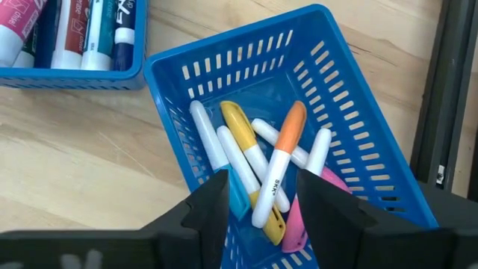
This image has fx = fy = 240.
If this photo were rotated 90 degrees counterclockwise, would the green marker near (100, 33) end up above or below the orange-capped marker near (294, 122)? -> Below.
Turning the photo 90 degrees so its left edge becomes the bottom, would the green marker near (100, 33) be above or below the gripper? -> Below.
